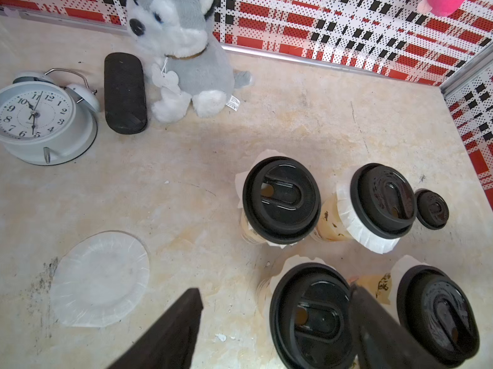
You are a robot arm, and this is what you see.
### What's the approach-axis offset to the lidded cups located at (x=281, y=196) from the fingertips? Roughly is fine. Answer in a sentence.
The gripper's remaining advance to be level with the lidded cups located at (x=281, y=196) is 13 centimeters.

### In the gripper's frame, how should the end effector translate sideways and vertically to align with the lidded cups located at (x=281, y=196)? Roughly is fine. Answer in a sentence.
In gripper coordinates, pointing the fingers straight at the lidded cups located at (x=281, y=196) calls for a shift of 1 centimeter right and 3 centimeters down.

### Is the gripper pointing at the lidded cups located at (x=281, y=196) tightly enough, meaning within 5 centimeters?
Yes

